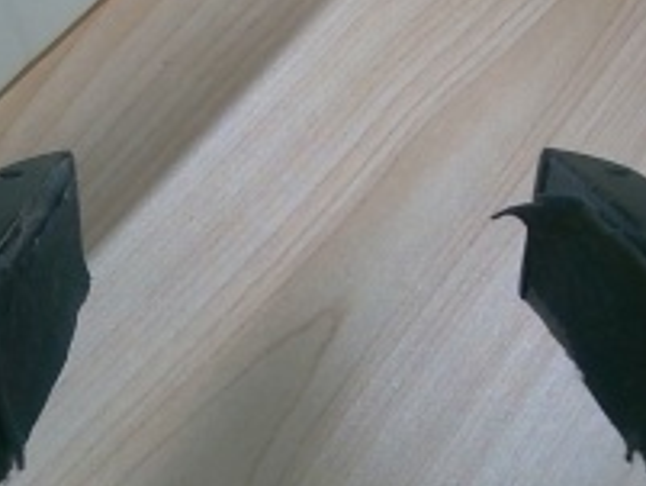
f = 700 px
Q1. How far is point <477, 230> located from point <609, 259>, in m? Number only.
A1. 0.077

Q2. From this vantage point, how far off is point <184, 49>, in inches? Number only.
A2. 6.6

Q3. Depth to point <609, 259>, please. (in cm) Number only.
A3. 8.9

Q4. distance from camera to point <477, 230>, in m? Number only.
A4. 0.166

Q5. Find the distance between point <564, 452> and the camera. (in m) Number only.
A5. 0.154

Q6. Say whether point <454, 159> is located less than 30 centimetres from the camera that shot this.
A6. yep

